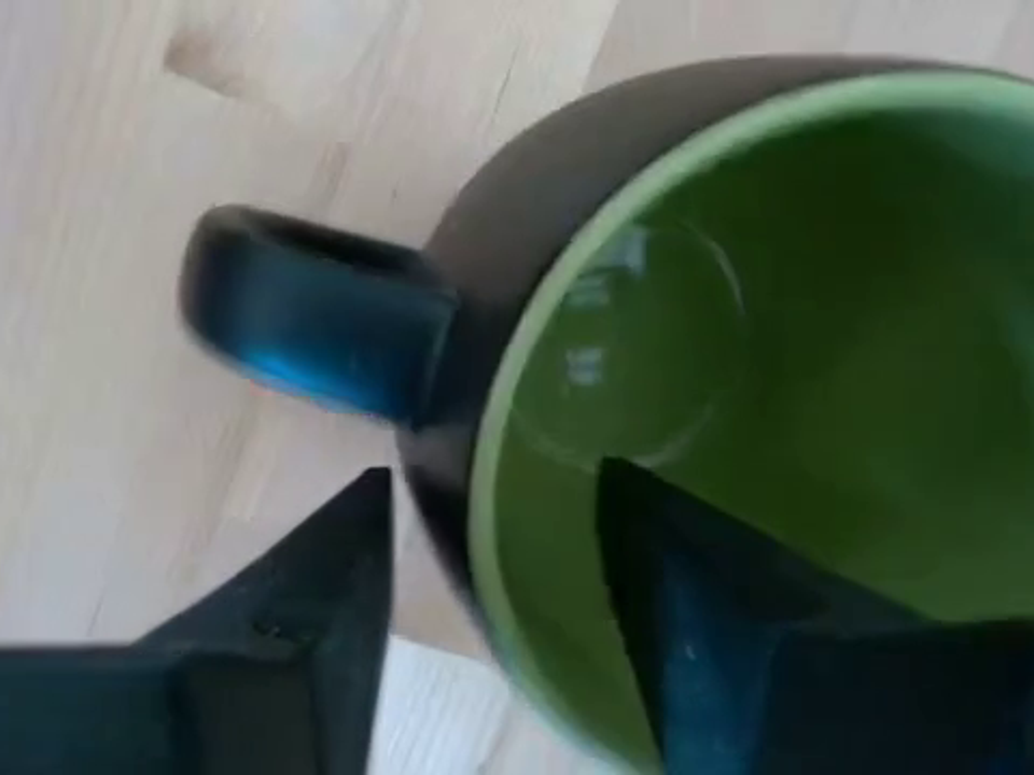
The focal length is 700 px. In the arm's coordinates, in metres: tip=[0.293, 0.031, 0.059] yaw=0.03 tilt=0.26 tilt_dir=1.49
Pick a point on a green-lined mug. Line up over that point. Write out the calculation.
Green-lined mug: pixel (755, 289)
Spot straight below the gripper: (487, 506)
Offset right in the image ≈ 0.063 m
Offset up in the image ≈ 0.036 m
Image right, in the arm's axes = (cos(yaw), sin(yaw)) = (cos(0.03), sin(0.03)) = (1.000, 0.030)
Image up, in the arm's axes = (-sin(yaw), cos(yaw)) = (-0.030, 1.000)
Move = offset right * image right + offset up * image up = 0.063 * (1.000, 0.030) + 0.036 * (-0.030, 1.000) = (0.062, 0.038) m
Target = tip + move = (0.293, 0.031) + (0.062, 0.038) = (0.355, 0.069) m
Length of the move = sqrt(0.062^2 + 0.038^2) = 0.073 m
Lined up before the move (within 0.02 m)? 0.073 >= 0.02, so no
